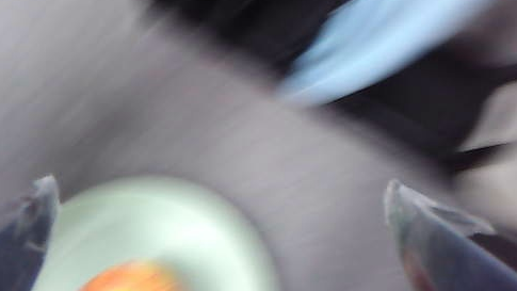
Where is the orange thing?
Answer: In the pale green dish
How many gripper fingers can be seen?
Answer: Two
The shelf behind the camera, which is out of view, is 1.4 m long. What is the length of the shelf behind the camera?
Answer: The shelf is 1.4 m long.
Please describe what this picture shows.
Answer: A blurry view between gripper fingers of a grey surface with a pale green round dish holding something orange, and a light blue object against a dark area beyond.
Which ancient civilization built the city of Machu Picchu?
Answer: Machu Picchu was built by the Inca.
What's the offset between my fingertips and the plate at (196, 243), per axis of my own frame? Measure in m.
Answer: Left 0.020 m, down 0.153 m, forward 0.177 m
